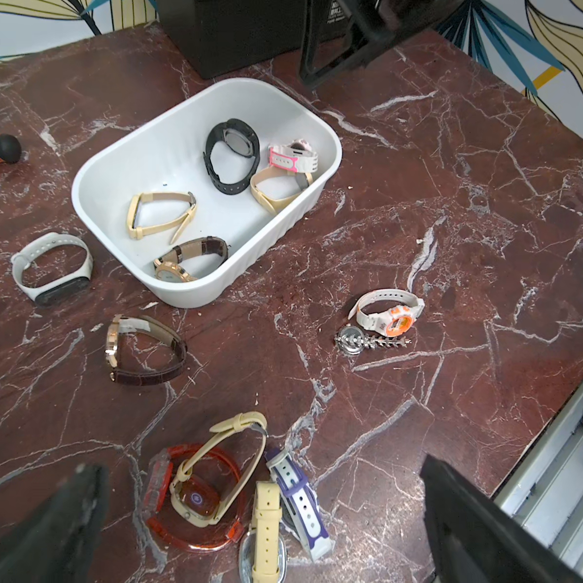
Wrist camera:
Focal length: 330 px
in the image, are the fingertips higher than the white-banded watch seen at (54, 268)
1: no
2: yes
1

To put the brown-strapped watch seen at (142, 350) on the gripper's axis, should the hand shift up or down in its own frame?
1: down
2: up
1

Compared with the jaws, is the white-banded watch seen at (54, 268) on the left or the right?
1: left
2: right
1

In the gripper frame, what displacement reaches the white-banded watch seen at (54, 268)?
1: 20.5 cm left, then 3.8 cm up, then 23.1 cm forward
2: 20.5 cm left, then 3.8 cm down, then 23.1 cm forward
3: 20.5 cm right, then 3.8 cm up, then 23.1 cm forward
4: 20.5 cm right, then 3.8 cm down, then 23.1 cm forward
2

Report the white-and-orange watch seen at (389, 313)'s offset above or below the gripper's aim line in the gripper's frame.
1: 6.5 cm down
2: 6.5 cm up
1

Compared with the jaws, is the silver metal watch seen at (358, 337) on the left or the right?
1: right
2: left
1

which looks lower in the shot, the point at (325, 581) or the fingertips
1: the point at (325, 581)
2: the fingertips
1

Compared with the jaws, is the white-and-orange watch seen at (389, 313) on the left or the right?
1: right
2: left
1

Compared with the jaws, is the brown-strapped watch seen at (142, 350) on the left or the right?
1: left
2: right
1

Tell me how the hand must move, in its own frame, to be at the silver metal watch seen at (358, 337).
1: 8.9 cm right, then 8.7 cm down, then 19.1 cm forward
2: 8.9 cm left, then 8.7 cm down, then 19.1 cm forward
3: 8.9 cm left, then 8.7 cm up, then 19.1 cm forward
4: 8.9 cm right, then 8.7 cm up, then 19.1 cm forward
1

